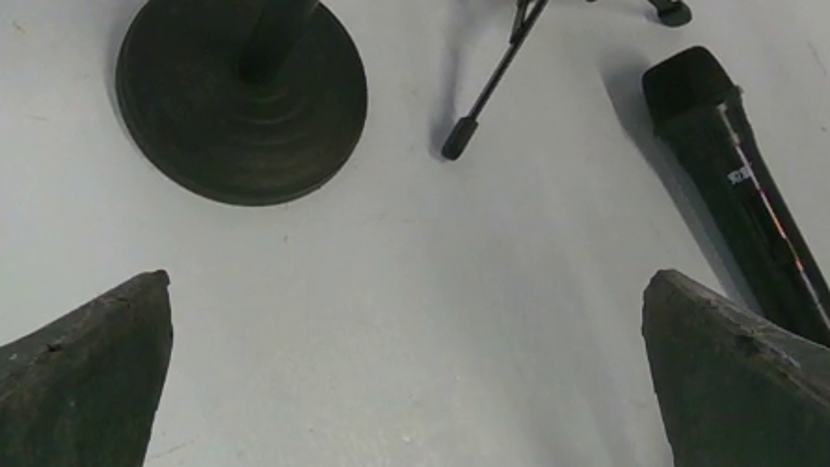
The TCP must translate sideways to align with the black mic at (747, 198), by 176 millimetres right.
In the gripper's forward direction, the gap from the tips to the black mic at (747, 198) measures 184 millimetres.
